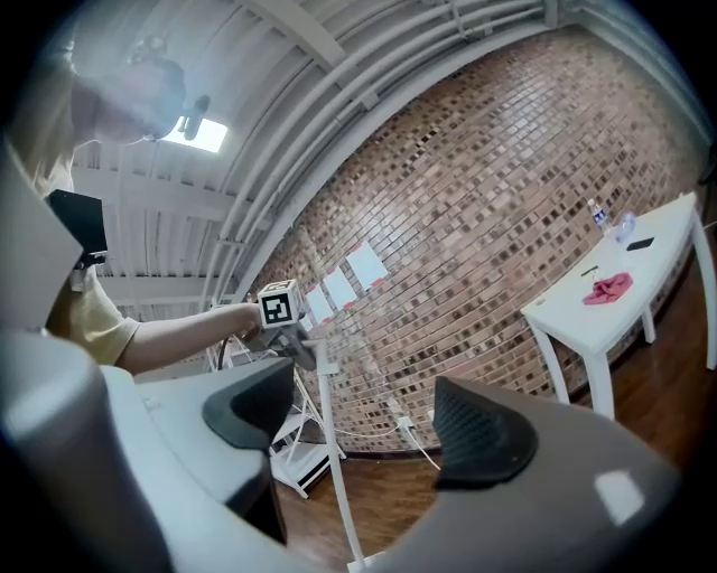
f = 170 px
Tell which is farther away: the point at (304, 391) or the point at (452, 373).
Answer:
the point at (304, 391)
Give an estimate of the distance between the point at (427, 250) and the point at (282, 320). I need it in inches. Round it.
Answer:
35 inches
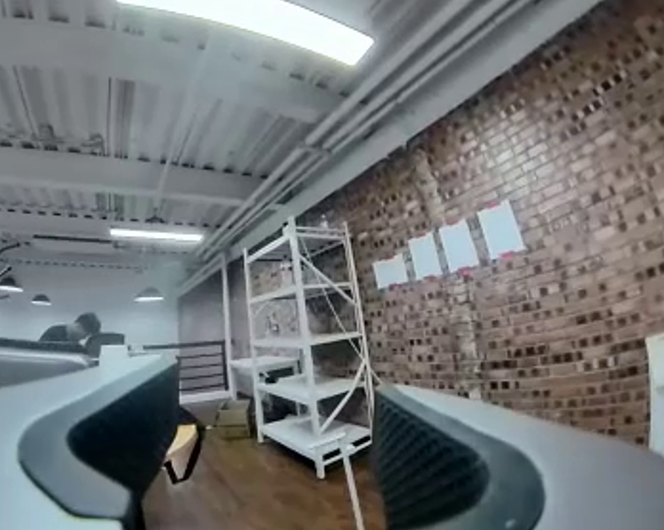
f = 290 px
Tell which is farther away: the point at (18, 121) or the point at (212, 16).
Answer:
the point at (18, 121)
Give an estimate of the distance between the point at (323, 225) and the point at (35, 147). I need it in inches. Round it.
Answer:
119 inches
